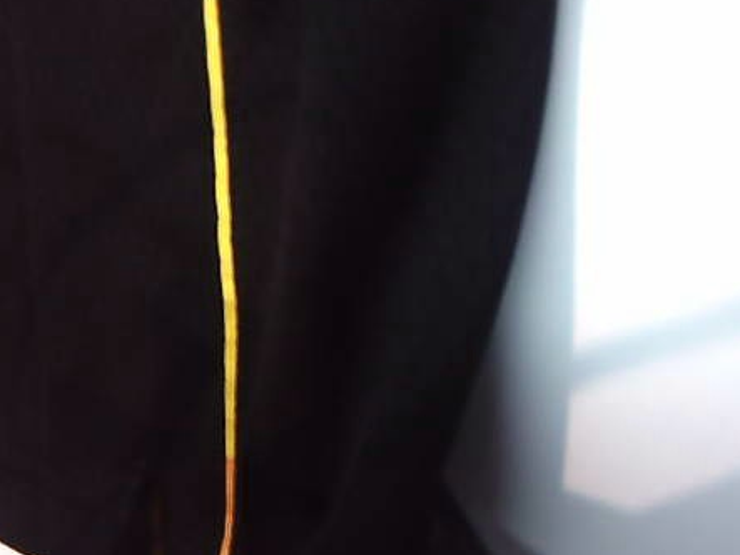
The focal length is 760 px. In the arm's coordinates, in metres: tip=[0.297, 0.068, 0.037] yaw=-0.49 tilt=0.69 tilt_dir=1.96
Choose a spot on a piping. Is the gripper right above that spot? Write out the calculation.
Piping: at (223, 221)
Going straight down, the gripper lands at: (369, 446)
Gap right in the image ≈ -0.037 m
Gap up in the image ≈ 0.028 m
Image right, in the arm's axes = (cos(yaw), sin(yaw)) = (cos(-0.49), sin(-0.49)) = (0.882, -0.471)
Image up, in the arm's axes = (-sin(yaw), cos(yaw)) = (0.471, 0.882)
Move = gap right × image right + gap up × image up = -0.037 × (0.882, -0.471) + 0.028 × (0.471, 0.882) = (-0.019, 0.042) m
Target = tip + move = (0.297, 0.068) + (-0.019, 0.042) = (0.278, 0.110) m
Distance to move = √((-0.019)² + 0.042²) = 0.046 m
Lined up (within 0.02 m)? 0.046 ≥ 0.02, so no
